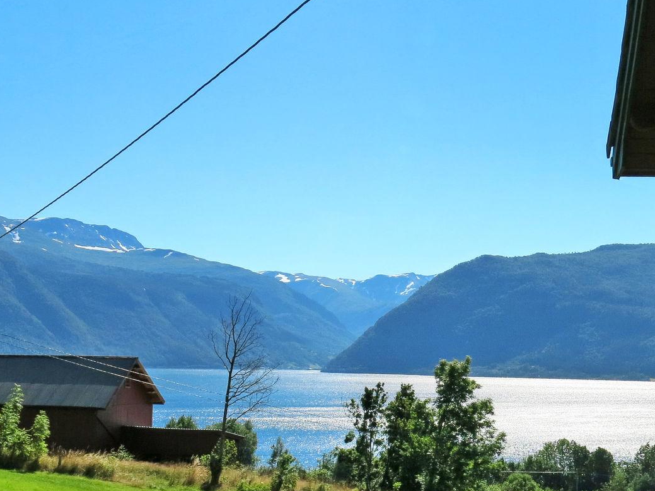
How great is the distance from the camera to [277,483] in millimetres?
33005

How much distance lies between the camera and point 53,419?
45948 mm

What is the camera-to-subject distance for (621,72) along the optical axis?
8.47 meters

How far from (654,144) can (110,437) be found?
40936mm

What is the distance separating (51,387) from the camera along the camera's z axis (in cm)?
4655

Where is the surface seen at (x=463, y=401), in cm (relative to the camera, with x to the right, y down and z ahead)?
(713, 822, 4551)

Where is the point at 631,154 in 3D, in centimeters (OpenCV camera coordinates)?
(329, -98, 943)

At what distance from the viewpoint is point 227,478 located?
35.5 m

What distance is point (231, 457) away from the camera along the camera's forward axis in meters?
43.6

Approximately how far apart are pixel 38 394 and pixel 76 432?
294cm

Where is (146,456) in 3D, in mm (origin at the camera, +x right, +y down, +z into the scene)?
(-9450, 11059, 45991)

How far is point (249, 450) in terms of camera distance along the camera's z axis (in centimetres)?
5057

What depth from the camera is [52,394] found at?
46.0 metres

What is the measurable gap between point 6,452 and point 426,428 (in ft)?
68.8

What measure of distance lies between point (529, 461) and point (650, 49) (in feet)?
222

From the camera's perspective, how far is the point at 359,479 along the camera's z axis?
48.7 m

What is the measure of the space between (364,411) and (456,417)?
28.8ft
